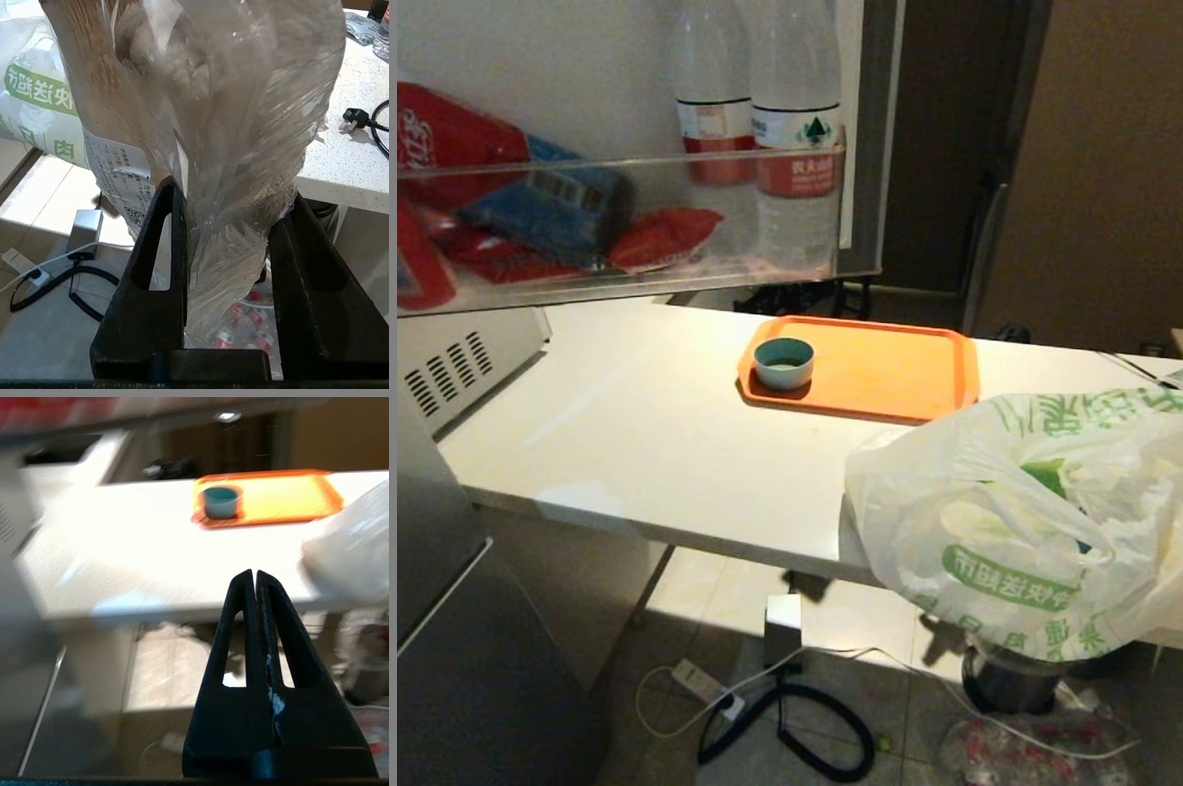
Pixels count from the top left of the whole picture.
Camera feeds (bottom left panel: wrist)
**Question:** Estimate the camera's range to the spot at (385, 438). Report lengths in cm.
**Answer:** Approx. 185.4 centimeters

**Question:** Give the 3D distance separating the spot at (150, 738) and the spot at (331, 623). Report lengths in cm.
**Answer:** Approx. 99.3 centimeters

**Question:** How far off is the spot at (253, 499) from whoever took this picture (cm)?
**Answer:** Approx. 100.2 centimeters

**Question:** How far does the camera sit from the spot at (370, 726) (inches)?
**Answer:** Approx. 45.4 inches

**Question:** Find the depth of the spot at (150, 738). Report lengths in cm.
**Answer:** Approx. 131.6 centimeters

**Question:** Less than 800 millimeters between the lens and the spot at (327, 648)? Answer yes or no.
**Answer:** No

